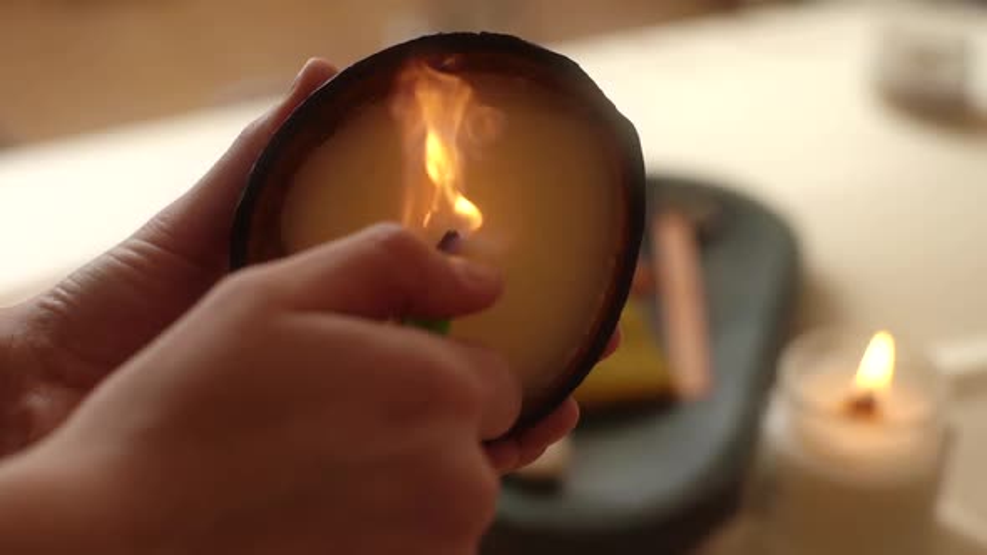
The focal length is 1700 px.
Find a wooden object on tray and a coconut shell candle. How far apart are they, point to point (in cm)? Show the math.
Wooden object on tray: at (681, 301), depth ~ 74.0 cm
Coconut shell candle: at (472, 188), depth ~ 46.2 cm
Gap across the image ~ 9.4 cm
Depth gap = 74.0 - 46.2 = 27.8 cm
Straight-line distance = sqrt(gap across the image**2 + depth gap**2) = sqrt(9.4**2 + 27.8**2) = 29.3 cm
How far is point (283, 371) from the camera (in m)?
0.370
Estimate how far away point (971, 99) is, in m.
0.991
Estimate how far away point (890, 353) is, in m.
0.623
